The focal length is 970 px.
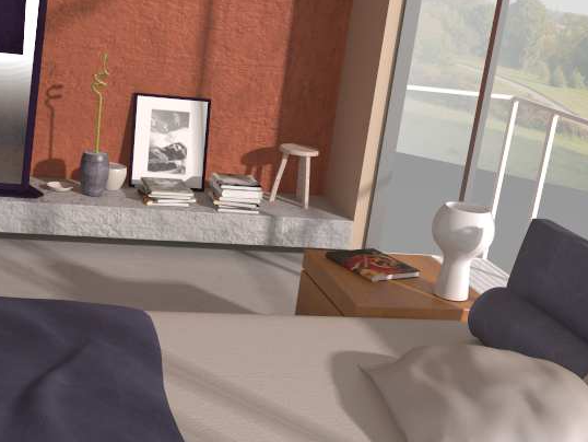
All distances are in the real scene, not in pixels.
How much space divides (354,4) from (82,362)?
3868 mm

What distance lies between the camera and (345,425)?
2.46 metres

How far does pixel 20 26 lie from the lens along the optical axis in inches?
196

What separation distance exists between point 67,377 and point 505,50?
67.4 ft

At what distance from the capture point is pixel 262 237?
5547 millimetres

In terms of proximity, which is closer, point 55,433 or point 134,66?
point 55,433

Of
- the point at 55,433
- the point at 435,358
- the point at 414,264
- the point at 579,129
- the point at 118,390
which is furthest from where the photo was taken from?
the point at 579,129

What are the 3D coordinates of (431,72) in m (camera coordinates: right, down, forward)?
(3.14, -3.40, 22.55)

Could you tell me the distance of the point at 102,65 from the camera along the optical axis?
559 centimetres

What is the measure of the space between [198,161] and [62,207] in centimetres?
98

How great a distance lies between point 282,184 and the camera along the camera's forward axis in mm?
6112

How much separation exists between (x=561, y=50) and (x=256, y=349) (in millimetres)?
19838

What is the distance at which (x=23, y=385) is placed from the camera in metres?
2.33

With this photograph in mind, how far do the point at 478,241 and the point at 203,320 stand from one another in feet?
3.45

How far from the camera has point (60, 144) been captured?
565cm

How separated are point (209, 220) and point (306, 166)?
72 cm

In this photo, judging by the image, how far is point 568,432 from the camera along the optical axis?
7.22ft

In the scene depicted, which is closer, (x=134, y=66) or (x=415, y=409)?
(x=415, y=409)

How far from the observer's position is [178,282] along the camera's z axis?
16.5 ft

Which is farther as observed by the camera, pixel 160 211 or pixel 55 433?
pixel 160 211

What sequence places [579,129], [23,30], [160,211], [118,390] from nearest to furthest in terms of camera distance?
[118,390]
[23,30]
[160,211]
[579,129]

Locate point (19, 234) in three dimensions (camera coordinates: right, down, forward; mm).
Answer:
(-1560, 77, 5432)

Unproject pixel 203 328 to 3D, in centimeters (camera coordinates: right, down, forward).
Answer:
(-28, 33, 294)
